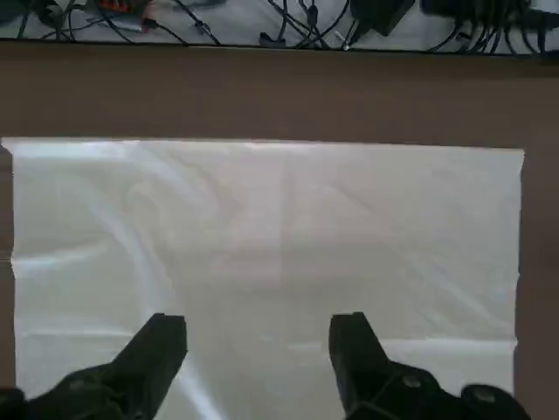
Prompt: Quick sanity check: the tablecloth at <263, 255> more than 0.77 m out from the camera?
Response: No

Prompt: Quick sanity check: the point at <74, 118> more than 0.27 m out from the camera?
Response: Yes

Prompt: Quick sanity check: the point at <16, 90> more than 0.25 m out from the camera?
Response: Yes

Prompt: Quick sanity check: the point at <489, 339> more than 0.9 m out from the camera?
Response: No

